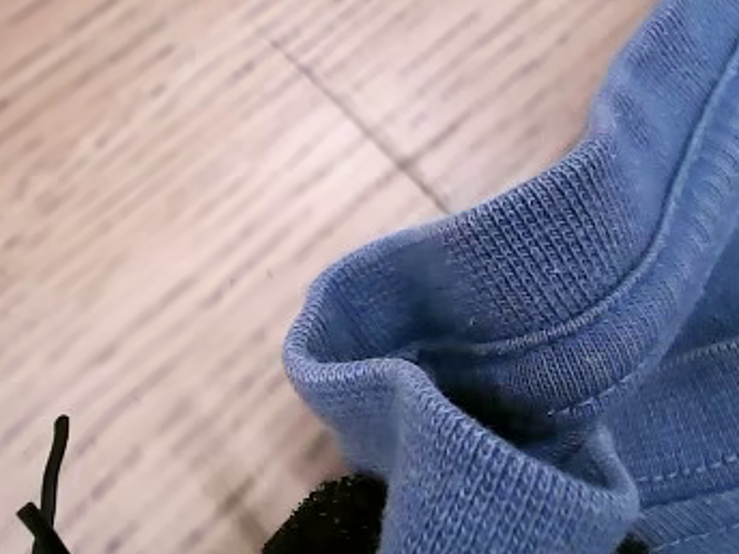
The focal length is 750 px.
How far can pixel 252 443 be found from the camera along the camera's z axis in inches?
3.39

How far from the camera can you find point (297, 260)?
9.2 cm

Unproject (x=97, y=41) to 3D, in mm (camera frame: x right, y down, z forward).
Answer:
(-34, -30, 100)

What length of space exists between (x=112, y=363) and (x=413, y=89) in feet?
0.161

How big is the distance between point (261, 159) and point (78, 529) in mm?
46

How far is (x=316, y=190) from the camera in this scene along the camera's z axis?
94 millimetres

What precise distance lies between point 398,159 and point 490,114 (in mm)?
14

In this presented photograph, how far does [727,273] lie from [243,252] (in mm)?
58

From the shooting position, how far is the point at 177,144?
96 mm

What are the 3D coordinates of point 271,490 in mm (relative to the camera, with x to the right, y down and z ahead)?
(-10, 23, 85)

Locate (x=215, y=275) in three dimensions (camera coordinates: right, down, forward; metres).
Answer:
(-0.018, 0.000, 0.092)

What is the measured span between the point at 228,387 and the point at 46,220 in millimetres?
30

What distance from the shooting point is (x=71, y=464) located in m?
0.086

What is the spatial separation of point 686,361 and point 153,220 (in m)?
0.064

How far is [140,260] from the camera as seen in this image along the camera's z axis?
3.64 inches

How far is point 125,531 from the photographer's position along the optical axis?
8.4 cm

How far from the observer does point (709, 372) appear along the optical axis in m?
0.080

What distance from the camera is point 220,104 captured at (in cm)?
9.8
